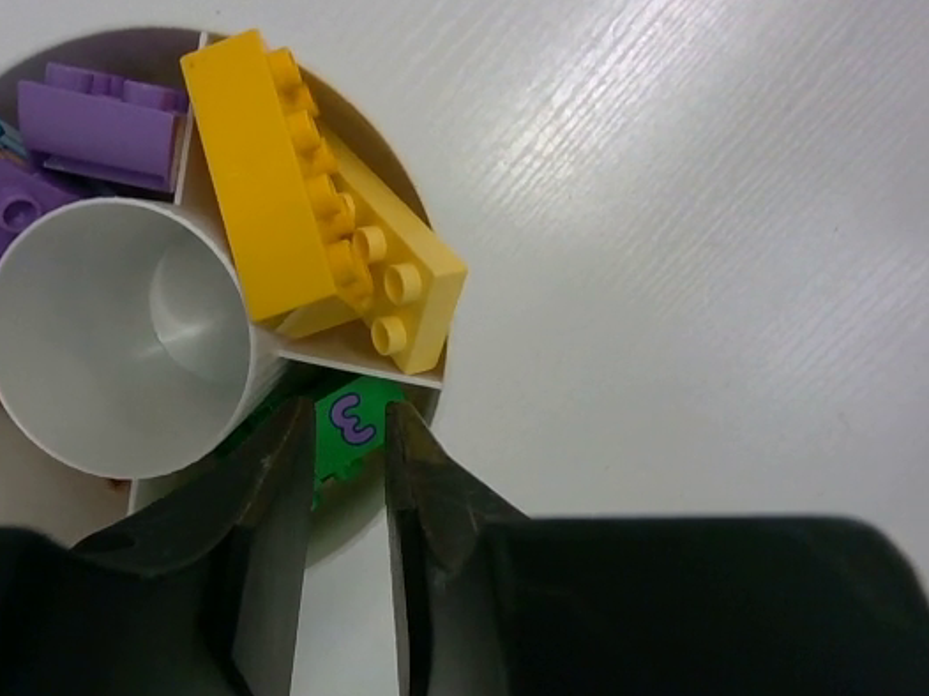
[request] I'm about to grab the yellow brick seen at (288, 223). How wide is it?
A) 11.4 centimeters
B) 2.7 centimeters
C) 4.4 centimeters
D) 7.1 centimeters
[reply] B) 2.7 centimeters
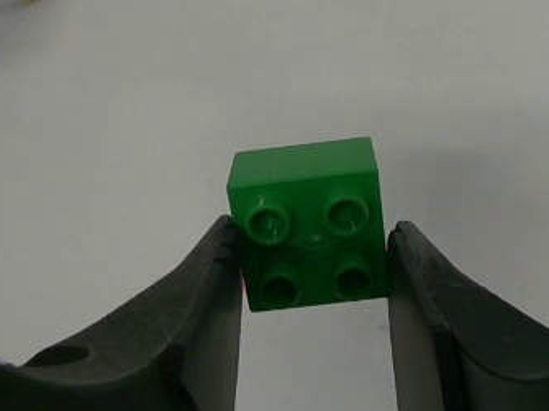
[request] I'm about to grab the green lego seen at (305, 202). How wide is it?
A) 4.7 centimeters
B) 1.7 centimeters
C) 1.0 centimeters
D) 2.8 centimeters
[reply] D) 2.8 centimeters
